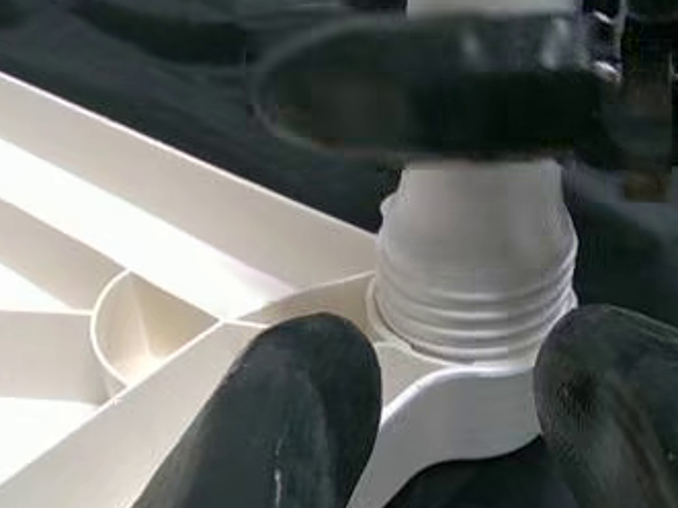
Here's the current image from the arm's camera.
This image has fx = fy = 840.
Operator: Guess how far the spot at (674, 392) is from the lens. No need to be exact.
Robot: 7 cm.
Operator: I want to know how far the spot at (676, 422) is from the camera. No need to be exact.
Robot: 7 cm.
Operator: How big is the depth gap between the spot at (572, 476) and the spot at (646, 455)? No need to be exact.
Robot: 2 cm.
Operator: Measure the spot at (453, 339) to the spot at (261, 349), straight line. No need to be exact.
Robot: 13 cm.
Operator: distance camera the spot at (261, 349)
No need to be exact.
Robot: 9 cm.
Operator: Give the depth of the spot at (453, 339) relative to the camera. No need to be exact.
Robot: 21 cm.
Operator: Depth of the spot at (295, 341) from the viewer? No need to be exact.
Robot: 9 cm.
